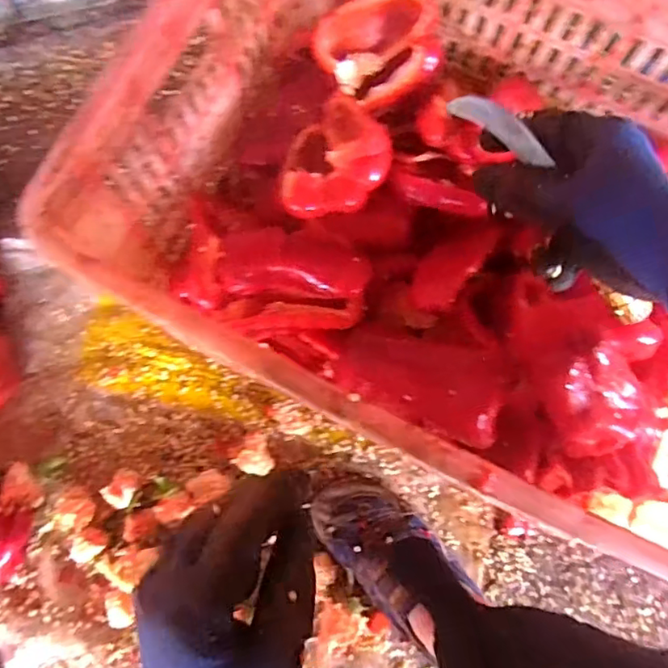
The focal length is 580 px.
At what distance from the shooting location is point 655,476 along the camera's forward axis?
0.48 metres

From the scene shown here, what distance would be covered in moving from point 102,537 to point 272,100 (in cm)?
46.7

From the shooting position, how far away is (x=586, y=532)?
32.2 centimetres

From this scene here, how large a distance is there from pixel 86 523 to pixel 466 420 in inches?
14.94

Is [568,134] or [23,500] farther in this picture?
[23,500]

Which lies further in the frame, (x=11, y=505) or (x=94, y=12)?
(x=94, y=12)

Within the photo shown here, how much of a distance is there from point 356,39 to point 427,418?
0.34 m

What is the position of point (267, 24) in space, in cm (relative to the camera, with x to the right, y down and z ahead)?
(-6.0, -28.1, 52.4)

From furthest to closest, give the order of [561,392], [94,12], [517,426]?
[94,12], [517,426], [561,392]

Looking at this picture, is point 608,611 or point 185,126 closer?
point 185,126

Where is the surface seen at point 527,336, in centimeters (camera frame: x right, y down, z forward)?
(15.1, 0.2, 45.7)

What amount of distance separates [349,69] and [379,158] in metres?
0.11

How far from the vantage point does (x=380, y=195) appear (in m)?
0.51

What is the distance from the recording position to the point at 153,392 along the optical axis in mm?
616

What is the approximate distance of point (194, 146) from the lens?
0.49m

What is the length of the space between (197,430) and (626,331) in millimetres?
414

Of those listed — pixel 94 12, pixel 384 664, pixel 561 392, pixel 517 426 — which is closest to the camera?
pixel 561 392

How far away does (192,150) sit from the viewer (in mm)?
494

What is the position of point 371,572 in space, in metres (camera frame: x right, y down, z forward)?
(0.034, 0.221, 0.541)

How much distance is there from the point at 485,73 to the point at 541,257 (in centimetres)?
26.2

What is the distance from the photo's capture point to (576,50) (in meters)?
0.46

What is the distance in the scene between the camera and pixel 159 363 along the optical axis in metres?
0.62

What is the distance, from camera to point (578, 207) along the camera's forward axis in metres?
0.32
